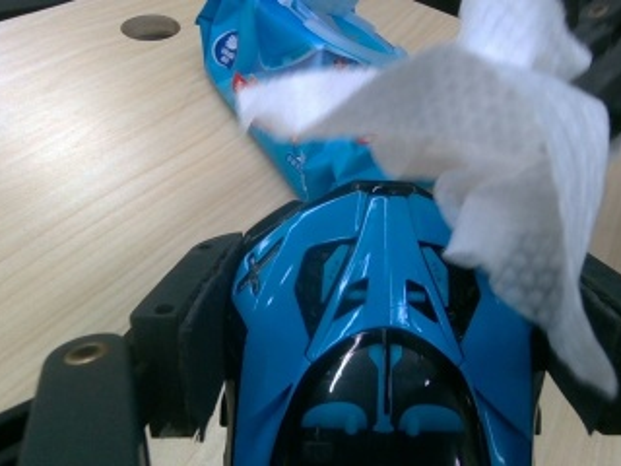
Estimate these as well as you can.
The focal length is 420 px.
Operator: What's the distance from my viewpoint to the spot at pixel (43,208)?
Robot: Around 24.4 cm.
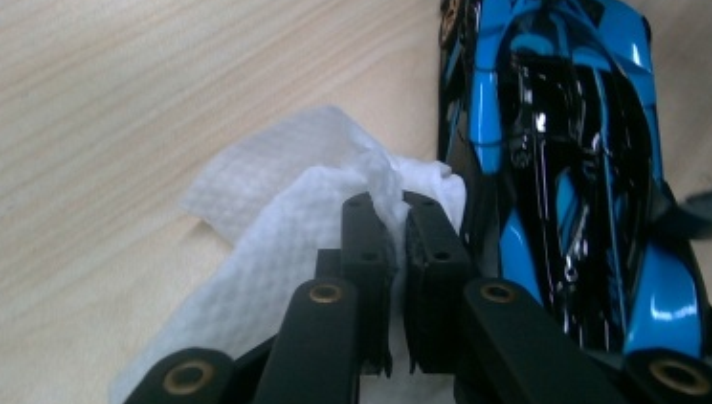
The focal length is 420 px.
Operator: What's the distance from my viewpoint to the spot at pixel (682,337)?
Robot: Around 9.5 cm.
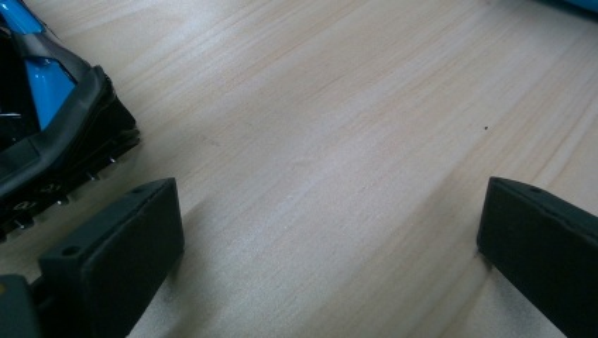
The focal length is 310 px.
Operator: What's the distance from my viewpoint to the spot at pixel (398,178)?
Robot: Around 10.7 cm.
